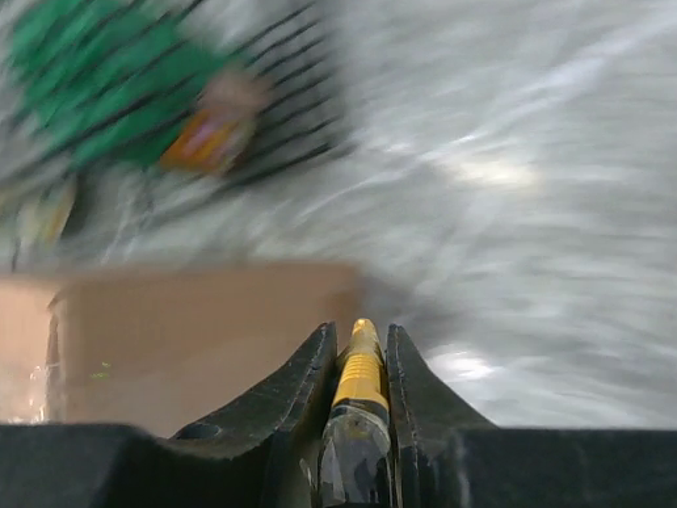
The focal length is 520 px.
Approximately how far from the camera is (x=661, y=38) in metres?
0.266

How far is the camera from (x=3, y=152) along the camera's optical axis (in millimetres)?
490

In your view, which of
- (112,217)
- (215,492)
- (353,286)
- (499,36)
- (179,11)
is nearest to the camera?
(215,492)

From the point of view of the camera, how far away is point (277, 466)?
6.2 cm

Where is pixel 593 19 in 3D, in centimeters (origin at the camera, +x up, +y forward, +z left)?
(13.3, 28.4, -14.4)

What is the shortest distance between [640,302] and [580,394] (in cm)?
6.5

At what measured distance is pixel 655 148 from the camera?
0.270 m

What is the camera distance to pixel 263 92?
0.401 metres

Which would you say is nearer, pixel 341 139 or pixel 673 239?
pixel 673 239

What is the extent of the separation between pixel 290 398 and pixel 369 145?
293mm

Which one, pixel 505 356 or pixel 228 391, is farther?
pixel 505 356

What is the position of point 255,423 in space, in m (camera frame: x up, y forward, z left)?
(-0.026, 0.079, 0.013)

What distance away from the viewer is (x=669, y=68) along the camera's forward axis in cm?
26.5

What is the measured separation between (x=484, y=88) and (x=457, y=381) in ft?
0.620

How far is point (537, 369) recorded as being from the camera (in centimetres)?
30.7

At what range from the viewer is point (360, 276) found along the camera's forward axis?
370 mm

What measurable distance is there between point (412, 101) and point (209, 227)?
0.205m

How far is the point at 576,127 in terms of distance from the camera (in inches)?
11.45

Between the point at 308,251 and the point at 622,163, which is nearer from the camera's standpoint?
the point at 622,163

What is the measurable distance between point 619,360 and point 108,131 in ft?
1.064

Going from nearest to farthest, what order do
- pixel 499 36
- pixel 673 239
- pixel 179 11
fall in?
1. pixel 673 239
2. pixel 499 36
3. pixel 179 11

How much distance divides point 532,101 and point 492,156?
0.039m

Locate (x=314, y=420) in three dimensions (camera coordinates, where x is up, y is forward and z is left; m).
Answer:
(-0.029, 0.090, 0.004)
